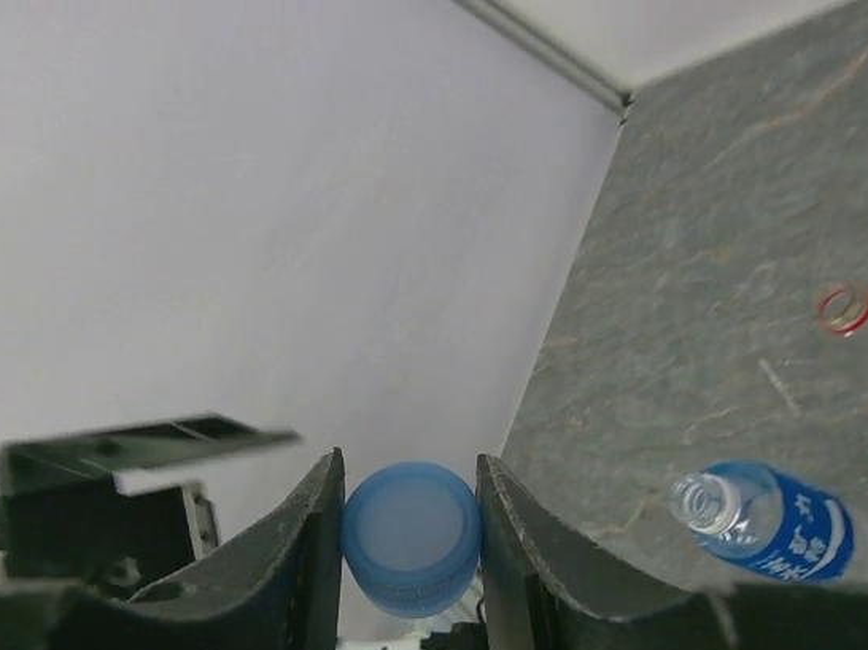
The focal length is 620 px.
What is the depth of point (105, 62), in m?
0.690
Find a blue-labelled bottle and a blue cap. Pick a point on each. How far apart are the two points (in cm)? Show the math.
Blue-labelled bottle: pixel (759, 517), depth ≈ 31.9 cm
Blue cap: pixel (412, 517), depth ≈ 13.4 cm
Offset across the image ≈ 18.1 cm
Depth offset = 31.9 − 13.4 = 18.5 cm
Straight-line distance = √(offset across the image² + depth offset²) = √(18.1² + 18.5²) = 25.9 cm
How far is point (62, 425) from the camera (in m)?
0.722
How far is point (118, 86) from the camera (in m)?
0.697
